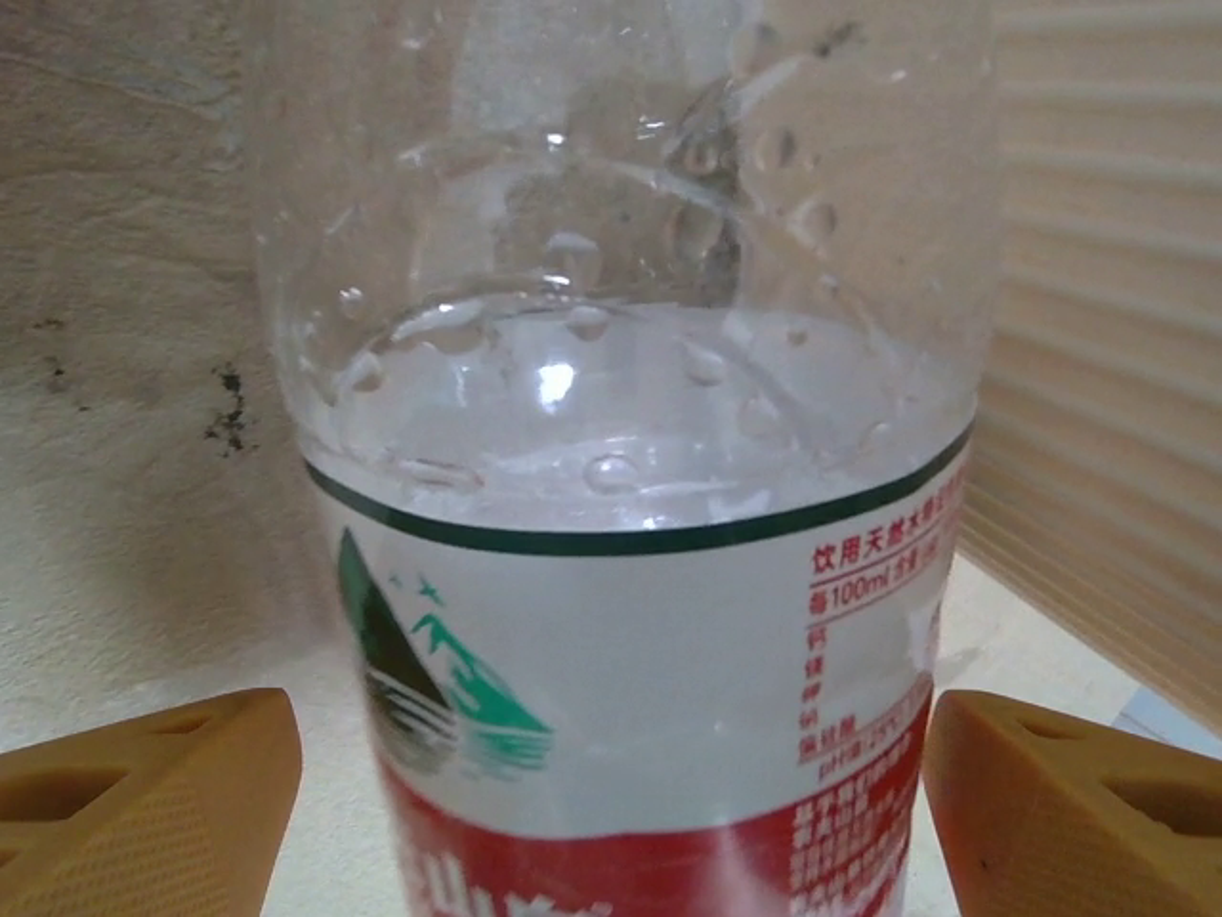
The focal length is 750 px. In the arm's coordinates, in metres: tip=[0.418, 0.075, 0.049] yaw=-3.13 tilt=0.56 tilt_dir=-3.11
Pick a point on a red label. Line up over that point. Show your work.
Red label: at (825, 854)
Where the gripper would land: (498, 586)
Offset right in the picture ≈ 0.001 m
Offset up in the picture ≈ 0.014 m (measured parallel to the ground, though from here the point appears below the landing spot)
Picture right, in the arm's axes = (cos(yaw), sin(yaw)) = (cos(-3.13), sin(-3.13)) = (-1.000, -0.012)
Picture up, in the arm's axes = (-sin(yaw), cos(yaw)) = (0.012, -1.000)
Move = offset right · picture right + offset up · picture up = 0.001 · (-1.000, -0.012) + 0.014 · (0.012, -1.000) = (-0.001, -0.014) m
Goal = tip + move = (0.418, 0.075) + (-0.001, -0.014) = (0.417, 0.061) m
Length of the move = √((-0.001)² + (-0.014)²) = 0.014 m
Lined up before moving (within 0.02 m)? 0.014 < 0.02, so yes
